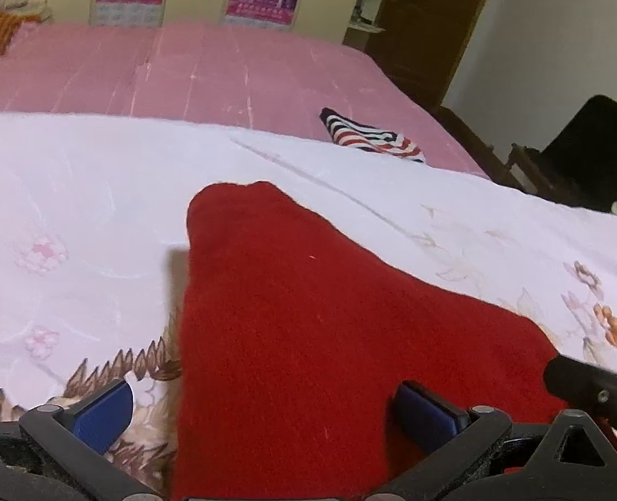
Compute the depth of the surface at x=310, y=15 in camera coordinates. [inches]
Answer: It's 86.1 in away.
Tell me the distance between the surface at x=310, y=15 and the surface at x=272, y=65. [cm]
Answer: It comes to 122.8 cm.
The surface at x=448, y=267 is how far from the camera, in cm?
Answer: I'd say 29.1 cm.
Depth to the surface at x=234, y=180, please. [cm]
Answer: The camera is 28.9 cm from the surface at x=234, y=180.
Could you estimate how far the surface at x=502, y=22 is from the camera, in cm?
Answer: Close to 261.3 cm.
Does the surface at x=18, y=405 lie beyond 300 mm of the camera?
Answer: nope
